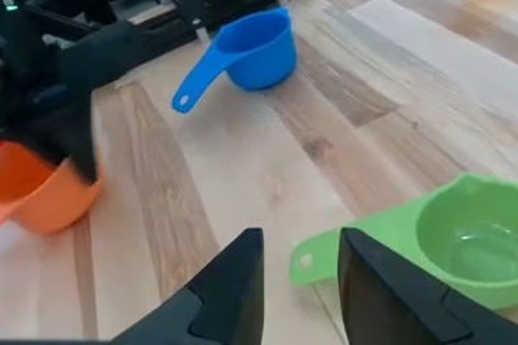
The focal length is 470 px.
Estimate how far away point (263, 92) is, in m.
0.44
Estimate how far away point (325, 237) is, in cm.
25.9
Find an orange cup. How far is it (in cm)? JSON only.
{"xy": [38, 194], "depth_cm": 34.2}
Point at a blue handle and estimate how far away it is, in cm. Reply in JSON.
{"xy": [215, 61], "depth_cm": 41.5}
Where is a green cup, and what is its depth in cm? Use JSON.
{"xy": [479, 232], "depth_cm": 24.9}
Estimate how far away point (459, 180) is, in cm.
24.8
